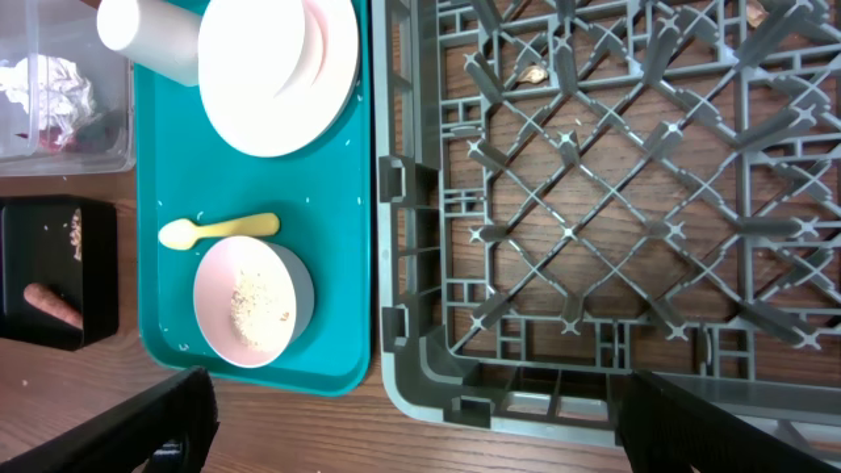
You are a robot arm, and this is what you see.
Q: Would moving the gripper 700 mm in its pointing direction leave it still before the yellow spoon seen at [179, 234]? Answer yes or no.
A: no
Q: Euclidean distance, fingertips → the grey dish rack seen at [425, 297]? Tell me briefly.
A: 222 mm away.
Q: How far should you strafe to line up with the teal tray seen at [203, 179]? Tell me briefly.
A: Estimate: 234 mm to the left.
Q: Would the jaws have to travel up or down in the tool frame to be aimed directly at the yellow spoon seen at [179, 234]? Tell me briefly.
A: You'd move down.
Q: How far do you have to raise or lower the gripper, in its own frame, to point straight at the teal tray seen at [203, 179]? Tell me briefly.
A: Shift 66 mm down.
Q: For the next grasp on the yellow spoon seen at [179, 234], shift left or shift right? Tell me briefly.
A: Left, as far as I can tell.
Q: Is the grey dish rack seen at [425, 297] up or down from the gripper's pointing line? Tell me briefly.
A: The gripper should go down.
